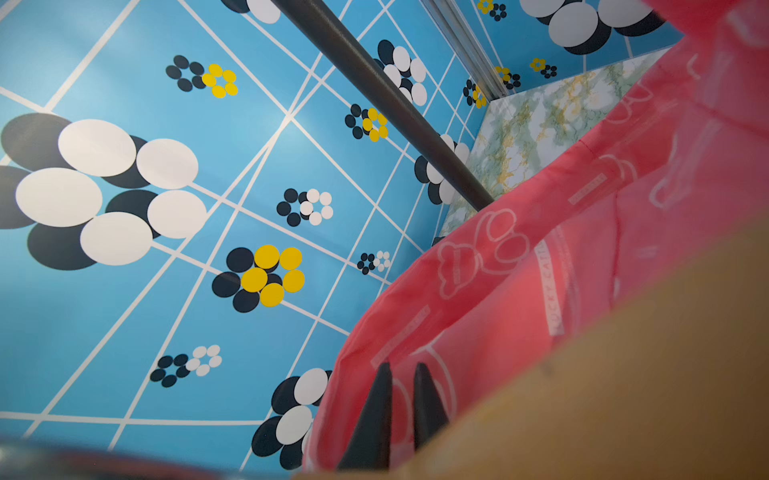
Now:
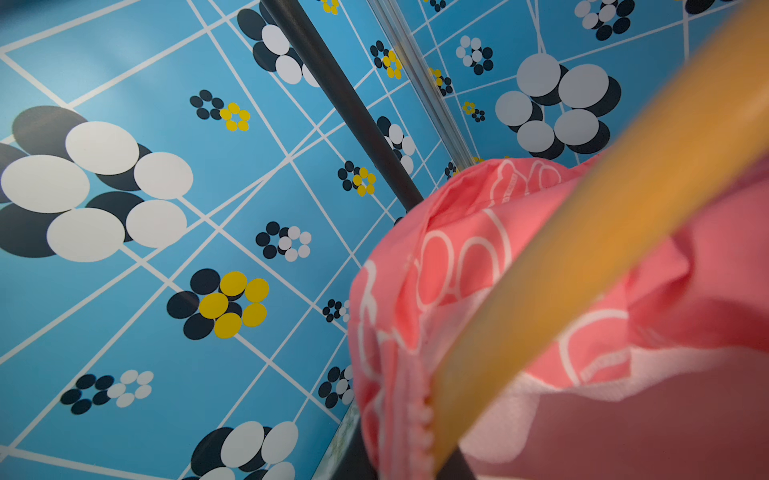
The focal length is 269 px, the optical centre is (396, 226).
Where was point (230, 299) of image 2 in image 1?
[267, 271]
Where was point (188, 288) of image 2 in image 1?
[226, 269]
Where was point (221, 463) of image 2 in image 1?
[297, 403]
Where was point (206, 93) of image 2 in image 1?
[181, 59]
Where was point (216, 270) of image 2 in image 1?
[247, 247]
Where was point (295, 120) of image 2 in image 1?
[286, 68]
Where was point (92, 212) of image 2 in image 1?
[113, 216]
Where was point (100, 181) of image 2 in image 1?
[108, 183]
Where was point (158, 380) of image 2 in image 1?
[224, 350]
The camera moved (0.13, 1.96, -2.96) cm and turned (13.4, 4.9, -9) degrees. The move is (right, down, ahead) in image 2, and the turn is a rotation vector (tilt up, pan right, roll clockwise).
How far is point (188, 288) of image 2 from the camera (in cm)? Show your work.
Same point in image 1: (226, 269)
Lens distortion: small
Corrected for the turn = (226, 269) rotated by (-13.4, -4.9, 9) degrees = (170, 309)
Disparity in y = 309 - 288 = 21 px
Pixels from centre = 309 - 226 = 83 px
Depth = (focal length · move down - pixels from centre · move ahead) / disparity = (269 · 1.96 - 83 · (-2.96)) / 21 = (527.24 - (-245.68)) / 21 = 772.92 / 21 = 36.8 cm
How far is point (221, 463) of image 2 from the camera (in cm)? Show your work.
Same point in image 1: (297, 403)
Lens distortion: small, but non-square pixels can throw off triangulation
Estimated depth ≈ 39.3 cm
